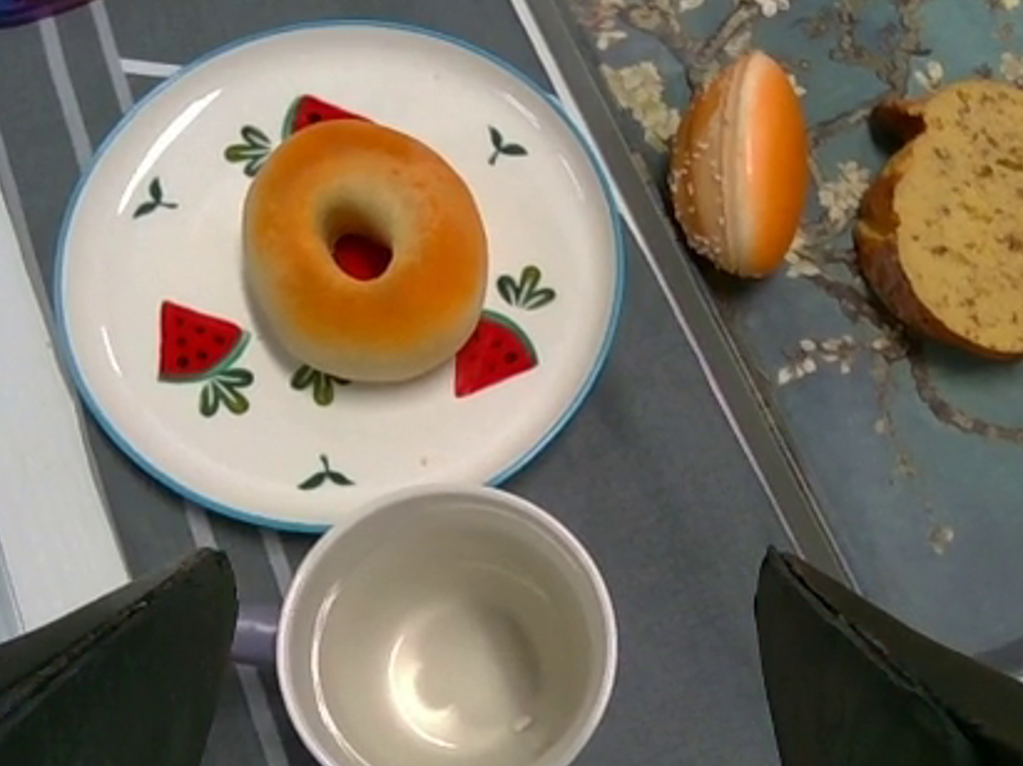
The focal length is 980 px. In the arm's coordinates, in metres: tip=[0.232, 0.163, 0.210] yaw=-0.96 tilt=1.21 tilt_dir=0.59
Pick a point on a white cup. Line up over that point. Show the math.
White cup: at (449, 652)
Where the gripper would land: (485, 689)
Gap right in the image ≈ -0.012 m
Gap up in the image ≈ 0.011 m
Image right, in the arm's axes = (cos(yaw), sin(yaw)) = (cos(-0.96), sin(-0.96)) = (0.574, -0.819)
Image up, in the arm's axes = (-sin(yaw), cos(yaw)) = (0.819, 0.574)
Move = gap right × image right + gap up × image up = -0.012 × (0.574, -0.819) + 0.011 × (0.819, 0.574) = (0.002, 0.016) m
Goal = tip + move = (0.232, 0.163) + (0.002, 0.016) = (0.234, 0.179) m
Length of the move = √(0.002² + 0.016²) = 0.016 m
Lined up to begin with (within 0.02 m)? 0.016 < 0.02, so yes
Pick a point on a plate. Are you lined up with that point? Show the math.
Plate: at (108, 279)
Where the gripper would land: (485, 689)
Gap right in the image ≈ -0.143 m
Gap up in the image ≈ 0.145 m
Image right, in the arm's axes = (cos(yaw), sin(yaw)) = (cos(-0.96), sin(-0.96)) = (0.574, -0.819)
Image up, in the arm's axes = (-sin(yaw), cos(yaw)) = (0.819, 0.574)
Move = gap right × image right + gap up × image up = -0.143 × (0.574, -0.819) + 0.145 × (0.819, 0.574) = (0.037, 0.200) m
Goal = tip + move = (0.232, 0.163) + (0.037, 0.200) = (0.269, 0.363) m
Length of the move = √(0.037² + 0.200²) = 0.203 m
Lined up (within 0.02 m)? 0.203 ≥ 0.02, so no
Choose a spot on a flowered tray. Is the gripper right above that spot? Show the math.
Flowered tray: at (934, 6)
Where the gripper would land: (485, 689)
Gap right in the image ≈ 0.184 m
Gap up in the image ≈ 0.287 m
Image right, in the arm's axes = (cos(yaw), sin(yaw)) = (cos(-0.96), sin(-0.96)) = (0.574, -0.819)
Image up, in the arm's axes = (-sin(yaw), cos(yaw)) = (0.819, 0.574)
Move = gap right × image right + gap up × image up = 0.184 × (0.574, -0.819) + 0.287 × (0.819, 0.574) = (0.341, 0.014) m
Goal = tip + move = (0.232, 0.163) + (0.341, 0.014) = (0.573, 0.177) m
Length of the move = √(0.341² + 0.014²) = 0.341 m
Lined up (within 0.02 m)? 0.341 ≥ 0.02, so no
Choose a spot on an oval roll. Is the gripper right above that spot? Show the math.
Oval roll: at (740, 162)
Where the gripper would land: (485, 689)
Gap right in the image ≈ 0.082 m
Gap up in the image ≈ 0.173 m
Image right, in the arm's axes = (cos(yaw), sin(yaw)) = (cos(-0.96), sin(-0.96)) = (0.574, -0.819)
Image up, in the arm's axes = (-sin(yaw), cos(yaw)) = (0.819, 0.574)
Move = gap right × image right + gap up × image up = 0.082 × (0.574, -0.819) + 0.173 × (0.819, 0.574) = (0.189, 0.032) m
Goal = tip + move = (0.232, 0.163) + (0.189, 0.032) = (0.421, 0.195) m
Length of the move = √(0.189² + 0.032²) = 0.192 m
Lined up (within 0.02 m)? 0.192 ≥ 0.02, so no
